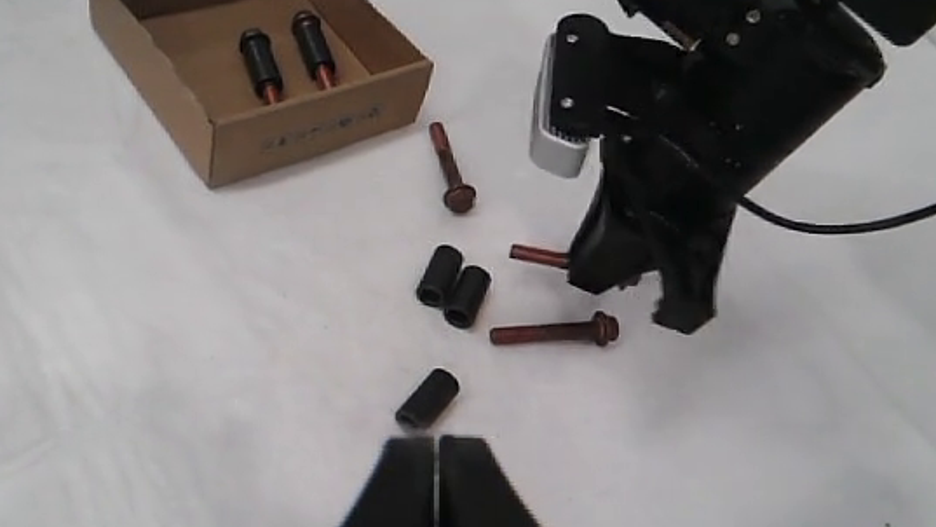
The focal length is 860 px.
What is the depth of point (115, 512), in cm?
37.8
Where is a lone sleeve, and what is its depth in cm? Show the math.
Location: (426, 396)
Edge pixels: (406, 428), (452, 373)
Size in the image = √((452 - 406)² + (428 - 373)²) = 72 px
Real size ≈ 3.7 cm
Distance = focal length × real size / size in the image = 860 × 3.7 / 72 = 44.2 cm
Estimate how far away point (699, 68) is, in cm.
34.5
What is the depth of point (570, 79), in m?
0.339
